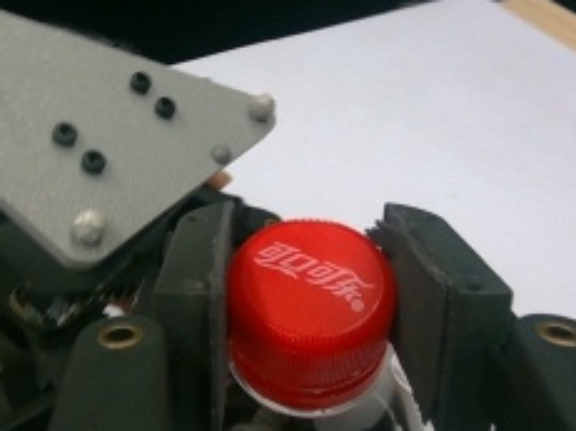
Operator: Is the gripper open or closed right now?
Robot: It's partly open, with its jaws on either side of a bottle top.
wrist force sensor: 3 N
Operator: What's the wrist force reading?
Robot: 3 N
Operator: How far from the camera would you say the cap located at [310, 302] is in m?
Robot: around 0.089 meters
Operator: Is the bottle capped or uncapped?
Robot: Capped
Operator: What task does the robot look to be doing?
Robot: It seems to be gripping a bottle by its top, maybe to pick it up or unscrew it.
